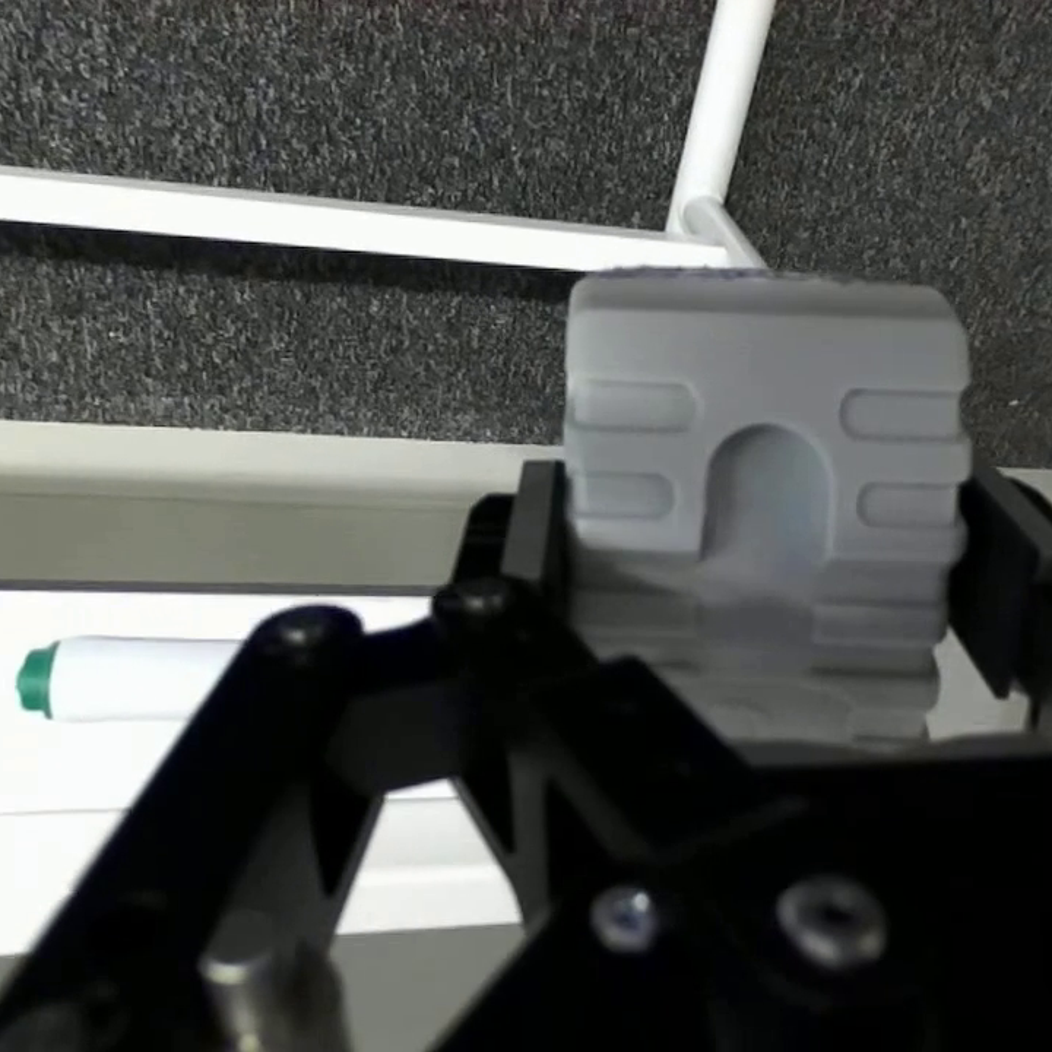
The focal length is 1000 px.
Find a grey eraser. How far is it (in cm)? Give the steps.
Location: (769, 484)
Endpoints: (570, 501), (957, 511)
Size in pixels = √((957 - 570)² + (511 - 501)²) = 387 px
Physical size ≈ 6.0 cm
Depth = focal length · physical size / size in pixels = 1000 · 6.0 / 387 = 15.5 cm
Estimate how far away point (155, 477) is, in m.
0.88
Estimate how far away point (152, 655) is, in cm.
21.2
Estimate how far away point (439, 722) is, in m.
0.12
